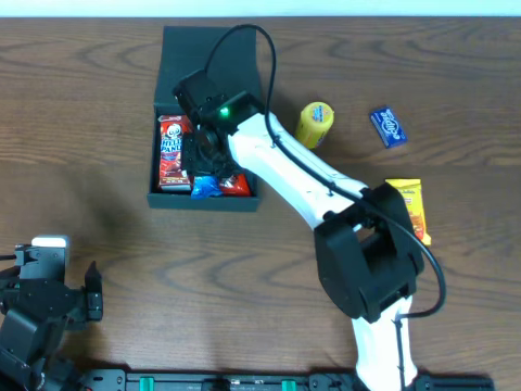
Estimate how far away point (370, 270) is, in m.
0.49
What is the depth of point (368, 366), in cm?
64.0
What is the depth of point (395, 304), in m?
0.54
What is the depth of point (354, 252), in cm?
48.2
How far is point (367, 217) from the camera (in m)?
0.52
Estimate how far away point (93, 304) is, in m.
0.65
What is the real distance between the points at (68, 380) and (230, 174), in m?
0.39
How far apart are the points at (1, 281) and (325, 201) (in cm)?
41.3
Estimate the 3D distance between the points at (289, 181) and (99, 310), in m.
0.30
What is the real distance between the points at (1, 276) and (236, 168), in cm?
38.8
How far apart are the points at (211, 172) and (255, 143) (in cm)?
21.9
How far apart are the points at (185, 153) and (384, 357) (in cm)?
40.8
